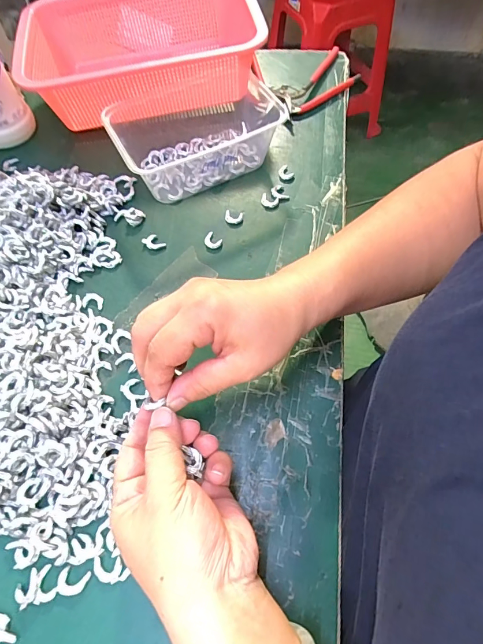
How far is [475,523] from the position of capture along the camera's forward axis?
5.52 inches

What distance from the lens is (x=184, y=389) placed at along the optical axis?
233 millimetres

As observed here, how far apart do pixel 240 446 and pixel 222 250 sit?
180 mm

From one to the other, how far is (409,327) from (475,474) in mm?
87

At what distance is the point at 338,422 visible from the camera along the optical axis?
0.284m

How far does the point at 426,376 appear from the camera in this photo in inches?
7.07

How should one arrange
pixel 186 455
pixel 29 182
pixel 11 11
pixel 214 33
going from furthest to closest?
pixel 11 11, pixel 214 33, pixel 29 182, pixel 186 455

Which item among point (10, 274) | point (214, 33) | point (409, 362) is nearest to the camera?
point (409, 362)

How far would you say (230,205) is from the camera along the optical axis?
0.390m

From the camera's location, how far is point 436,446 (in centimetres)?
16.3

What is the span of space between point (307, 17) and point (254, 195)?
3.547 ft

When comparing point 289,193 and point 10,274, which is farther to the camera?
point 289,193

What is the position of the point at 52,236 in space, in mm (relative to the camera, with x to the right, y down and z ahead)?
(-172, -78, 350)

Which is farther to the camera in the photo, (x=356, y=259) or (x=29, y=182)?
(x=29, y=182)

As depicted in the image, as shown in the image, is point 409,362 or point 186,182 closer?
point 409,362

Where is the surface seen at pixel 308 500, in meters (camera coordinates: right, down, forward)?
(0.045, 0.120, 0.259)

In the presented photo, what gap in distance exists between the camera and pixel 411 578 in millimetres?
155

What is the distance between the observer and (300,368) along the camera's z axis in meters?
0.307

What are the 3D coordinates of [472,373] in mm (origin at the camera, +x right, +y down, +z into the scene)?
(97, 21, 162)

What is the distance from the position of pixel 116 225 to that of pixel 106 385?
0.167 m

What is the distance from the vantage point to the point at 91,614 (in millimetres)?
234

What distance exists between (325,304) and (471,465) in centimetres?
12.4

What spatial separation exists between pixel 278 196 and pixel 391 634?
1.143 ft
